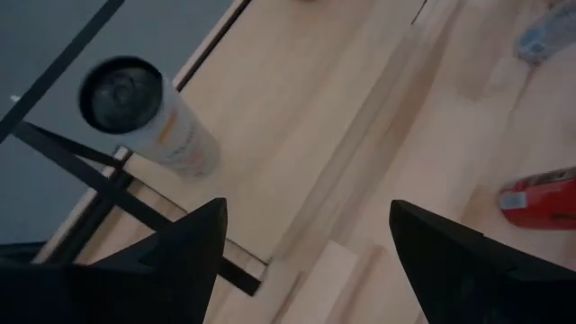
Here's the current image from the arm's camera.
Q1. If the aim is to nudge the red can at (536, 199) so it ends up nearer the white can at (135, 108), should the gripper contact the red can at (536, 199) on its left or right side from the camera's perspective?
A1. right

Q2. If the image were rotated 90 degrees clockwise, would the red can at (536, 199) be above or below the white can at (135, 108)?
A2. below

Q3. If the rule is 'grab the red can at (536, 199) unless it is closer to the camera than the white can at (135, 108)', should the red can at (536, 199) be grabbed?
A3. yes

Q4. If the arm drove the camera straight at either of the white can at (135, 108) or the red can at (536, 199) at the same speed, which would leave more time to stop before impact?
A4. the red can

